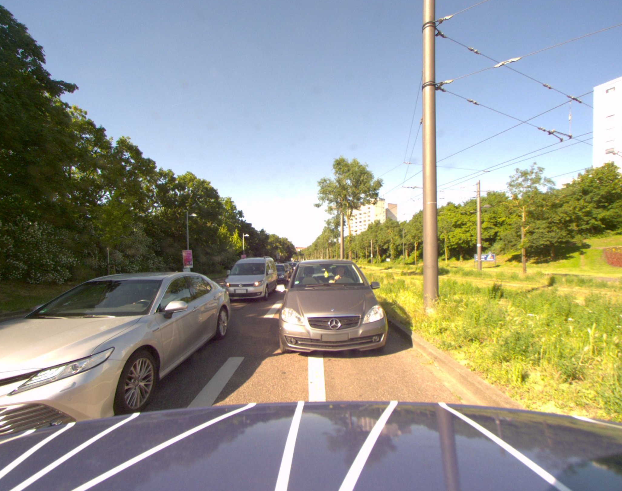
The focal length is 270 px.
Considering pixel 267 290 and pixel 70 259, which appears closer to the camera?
pixel 267 290

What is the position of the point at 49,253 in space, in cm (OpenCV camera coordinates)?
(-1511, 49, 1521)

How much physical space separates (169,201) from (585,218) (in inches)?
2001

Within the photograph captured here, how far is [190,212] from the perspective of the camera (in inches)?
1103

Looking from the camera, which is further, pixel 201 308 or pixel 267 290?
pixel 267 290

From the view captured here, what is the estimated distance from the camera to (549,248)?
39995mm

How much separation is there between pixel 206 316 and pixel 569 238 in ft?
140

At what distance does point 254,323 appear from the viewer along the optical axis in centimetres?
745

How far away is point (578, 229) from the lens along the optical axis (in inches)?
1554

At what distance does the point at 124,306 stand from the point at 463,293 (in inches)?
437

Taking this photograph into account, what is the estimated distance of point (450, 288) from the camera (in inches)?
414

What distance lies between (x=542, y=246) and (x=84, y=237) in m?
44.7

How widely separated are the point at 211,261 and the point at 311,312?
3899 centimetres

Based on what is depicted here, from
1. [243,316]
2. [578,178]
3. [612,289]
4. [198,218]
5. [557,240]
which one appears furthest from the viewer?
[578,178]

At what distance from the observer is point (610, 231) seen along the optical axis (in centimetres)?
3743

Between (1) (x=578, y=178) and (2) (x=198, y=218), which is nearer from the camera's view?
(2) (x=198, y=218)

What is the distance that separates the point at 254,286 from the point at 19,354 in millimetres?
8009

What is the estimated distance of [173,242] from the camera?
1093 inches

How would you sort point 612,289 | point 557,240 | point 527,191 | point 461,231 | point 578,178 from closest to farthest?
1. point 612,289
2. point 527,191
3. point 557,240
4. point 578,178
5. point 461,231

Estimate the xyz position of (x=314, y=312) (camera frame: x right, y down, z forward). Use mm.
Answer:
(37, 1068, 4322)

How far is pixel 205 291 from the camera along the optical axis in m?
5.26

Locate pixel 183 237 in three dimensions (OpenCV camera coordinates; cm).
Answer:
(-1438, -81, 3042)

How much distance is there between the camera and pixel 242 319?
807cm
